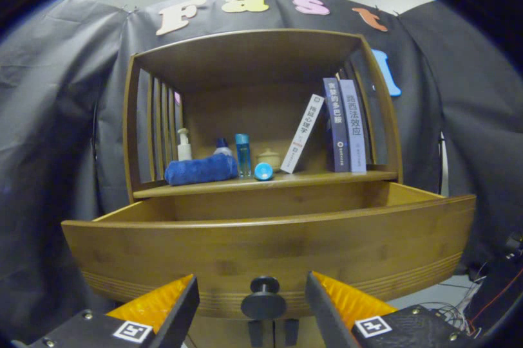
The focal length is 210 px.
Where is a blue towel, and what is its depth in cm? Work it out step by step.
Location: (217, 168)
Endpoints: (164, 175), (237, 164)
Size in the image = sqrt((237 - 164)^2 + (175 - 164)^2) = 74 px
Real size: about 17.4 cm
Distance = focal length * real size / size in the image = 210 * 17.4 / 74 = 49.4 cm
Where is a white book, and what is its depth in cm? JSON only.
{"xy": [314, 107], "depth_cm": 49.0}
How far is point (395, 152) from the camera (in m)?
0.340
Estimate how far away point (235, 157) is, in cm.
70.7
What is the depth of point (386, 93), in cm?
31.2
